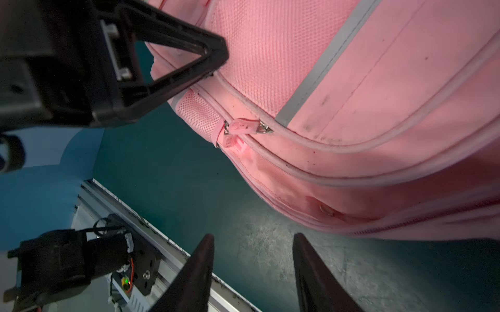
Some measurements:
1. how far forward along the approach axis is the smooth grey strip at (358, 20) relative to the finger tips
Around 6.7 cm to go.
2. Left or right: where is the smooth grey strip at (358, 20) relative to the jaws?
I'm going with right.
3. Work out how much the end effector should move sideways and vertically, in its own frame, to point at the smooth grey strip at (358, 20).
The gripper should go 6.6 cm to the right and 10.7 cm up.
